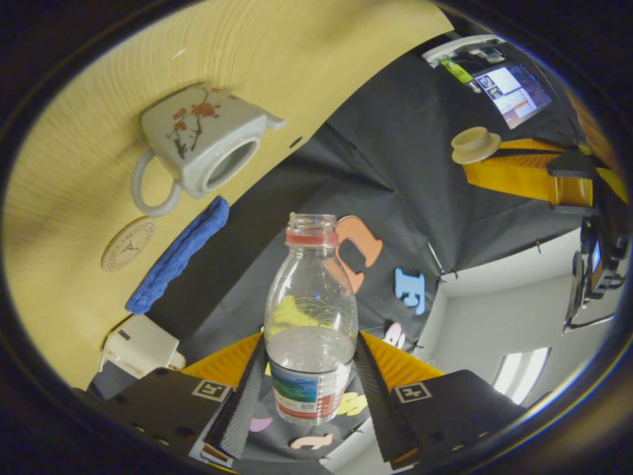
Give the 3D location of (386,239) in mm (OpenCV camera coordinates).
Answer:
(394, 9, 1152)

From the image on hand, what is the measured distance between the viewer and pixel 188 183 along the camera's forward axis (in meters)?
0.083

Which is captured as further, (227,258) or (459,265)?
(459,265)

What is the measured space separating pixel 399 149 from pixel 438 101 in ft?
1.281

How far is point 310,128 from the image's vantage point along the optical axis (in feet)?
1.799

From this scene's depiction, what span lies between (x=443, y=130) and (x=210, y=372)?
4.093 ft

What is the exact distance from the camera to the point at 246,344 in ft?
0.365

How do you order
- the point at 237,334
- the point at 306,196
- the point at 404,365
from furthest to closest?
the point at 306,196 → the point at 237,334 → the point at 404,365

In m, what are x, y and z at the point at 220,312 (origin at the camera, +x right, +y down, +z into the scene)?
(-0.301, 0.265, 0.583)

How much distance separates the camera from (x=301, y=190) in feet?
2.810

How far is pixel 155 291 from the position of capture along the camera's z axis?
0.318m

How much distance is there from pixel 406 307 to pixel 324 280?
129.6 cm

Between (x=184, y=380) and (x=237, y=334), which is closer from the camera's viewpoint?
(x=184, y=380)

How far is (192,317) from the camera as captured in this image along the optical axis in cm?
52.7

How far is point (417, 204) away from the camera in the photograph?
1.169 meters

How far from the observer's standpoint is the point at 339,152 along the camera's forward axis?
1.033 m

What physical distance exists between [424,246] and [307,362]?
5.069 ft

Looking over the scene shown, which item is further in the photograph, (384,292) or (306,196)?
(384,292)

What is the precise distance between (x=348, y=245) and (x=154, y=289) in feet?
2.626

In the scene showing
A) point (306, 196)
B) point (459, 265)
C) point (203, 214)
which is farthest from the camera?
point (459, 265)

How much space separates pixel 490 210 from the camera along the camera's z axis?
102.0cm

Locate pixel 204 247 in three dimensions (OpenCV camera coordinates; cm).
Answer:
(-35.2, 3.2, 60.3)

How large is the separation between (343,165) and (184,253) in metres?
0.918
